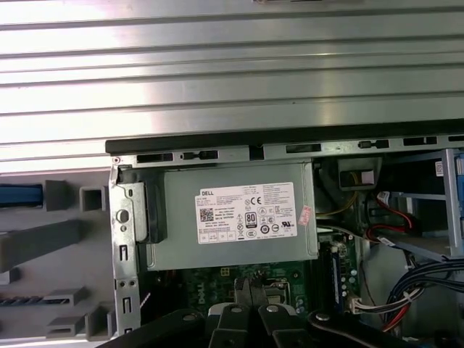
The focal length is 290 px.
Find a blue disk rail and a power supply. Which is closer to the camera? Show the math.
Blue disk rail: pixel (18, 195), depth ≈ 29.8 cm
Power supply: pixel (239, 214), depth ≈ 22.3 cm
Depths: 22.3 < 29.8
Closer: power supply
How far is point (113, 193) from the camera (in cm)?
20.8
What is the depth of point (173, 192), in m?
0.222
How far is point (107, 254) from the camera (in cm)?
36.8
